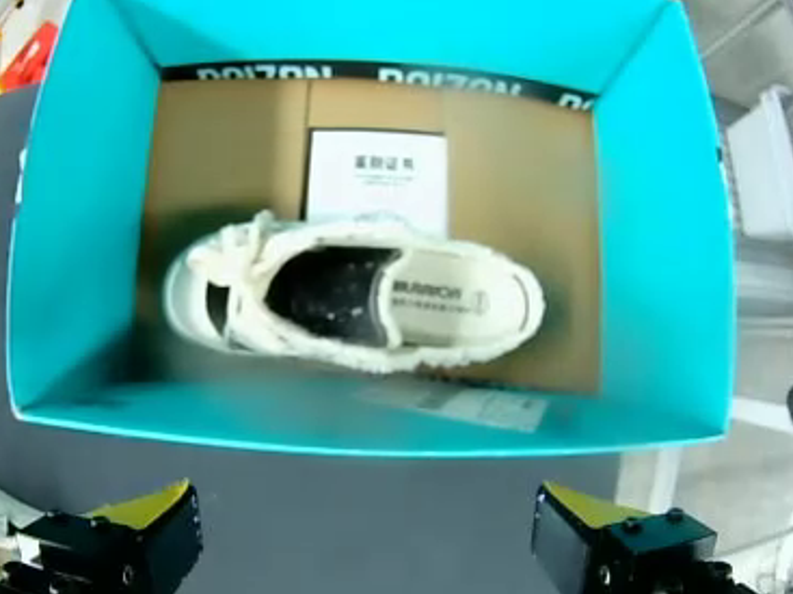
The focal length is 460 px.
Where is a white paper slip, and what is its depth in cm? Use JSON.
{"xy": [361, 171], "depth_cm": 34.6}
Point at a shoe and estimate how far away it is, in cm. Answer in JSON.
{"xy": [366, 294], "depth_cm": 25.7}
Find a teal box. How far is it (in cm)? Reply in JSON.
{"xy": [145, 16], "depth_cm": 24.7}
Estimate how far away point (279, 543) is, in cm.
35.1
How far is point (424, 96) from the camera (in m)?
0.342
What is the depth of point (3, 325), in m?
0.348
